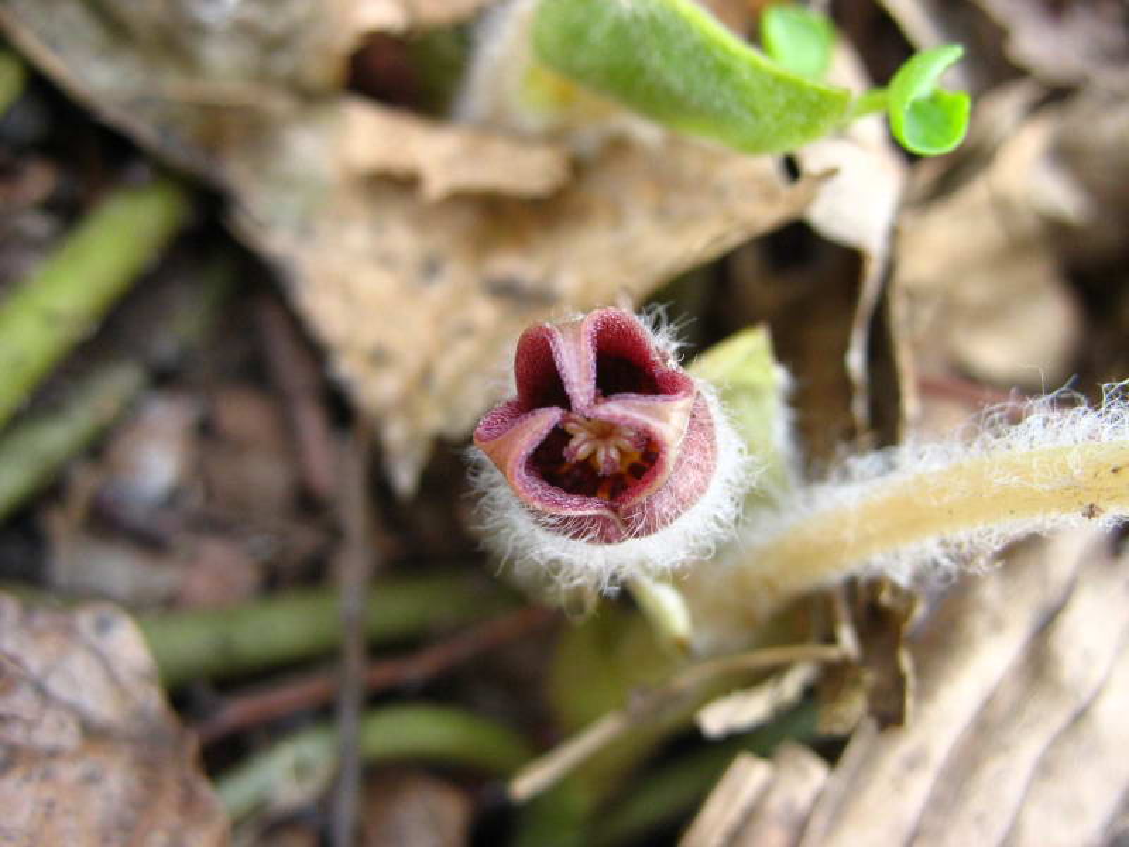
Ignore everything else; how wide is the flower at [607, 455]? [mm] Answer in JSON.
Answer: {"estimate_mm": 13}
Ignore everything else; how wide is the brown twig at [374, 674]? [mm] Answer in JSON.
Answer: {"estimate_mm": 2}
Ignore everything else; how wide is the green stem fragment at [308, 626]? [mm] Answer in JSON.
Answer: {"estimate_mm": 4}
